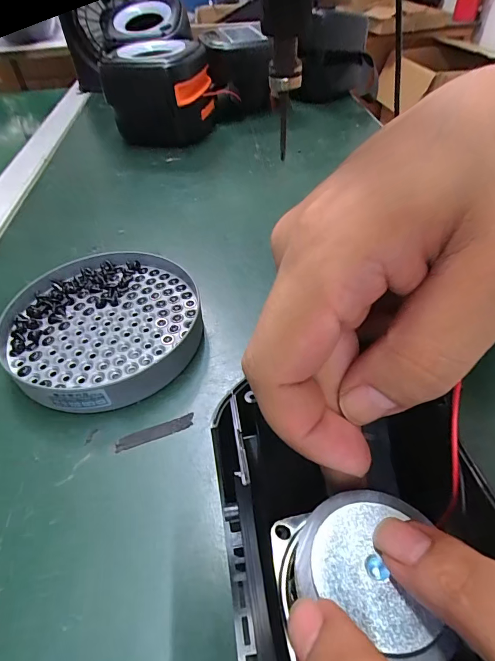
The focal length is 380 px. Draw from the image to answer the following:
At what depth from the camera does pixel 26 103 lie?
3.047ft

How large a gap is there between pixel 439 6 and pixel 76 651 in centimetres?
264.8

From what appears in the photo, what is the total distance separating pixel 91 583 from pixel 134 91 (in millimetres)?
442

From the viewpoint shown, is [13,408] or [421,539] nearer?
[421,539]

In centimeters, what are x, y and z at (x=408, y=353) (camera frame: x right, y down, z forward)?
(4.4, 0.6, 10.4)

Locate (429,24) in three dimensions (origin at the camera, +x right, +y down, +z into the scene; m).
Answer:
(0.887, -1.495, 1.872)

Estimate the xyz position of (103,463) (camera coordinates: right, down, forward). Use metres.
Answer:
(-0.068, 0.063, 0.182)

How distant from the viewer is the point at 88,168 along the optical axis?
1.357 ft

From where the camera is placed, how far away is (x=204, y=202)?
36.3 cm

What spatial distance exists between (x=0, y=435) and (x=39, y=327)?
2.57 inches

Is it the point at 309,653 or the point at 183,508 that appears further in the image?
the point at 183,508

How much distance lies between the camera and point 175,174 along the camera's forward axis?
0.39m

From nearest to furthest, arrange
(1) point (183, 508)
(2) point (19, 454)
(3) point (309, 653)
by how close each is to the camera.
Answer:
1. (3) point (309, 653)
2. (1) point (183, 508)
3. (2) point (19, 454)

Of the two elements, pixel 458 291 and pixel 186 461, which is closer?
pixel 458 291

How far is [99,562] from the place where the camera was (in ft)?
0.50

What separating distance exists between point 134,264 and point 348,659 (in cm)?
23.9

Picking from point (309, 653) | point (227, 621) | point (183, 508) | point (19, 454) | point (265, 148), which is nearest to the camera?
point (309, 653)

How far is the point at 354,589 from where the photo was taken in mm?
101

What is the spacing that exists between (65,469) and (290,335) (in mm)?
141

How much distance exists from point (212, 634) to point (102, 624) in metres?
0.04

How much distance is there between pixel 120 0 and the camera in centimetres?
50.1

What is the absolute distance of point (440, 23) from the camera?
187.5cm

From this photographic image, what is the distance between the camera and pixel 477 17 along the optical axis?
188.0 centimetres
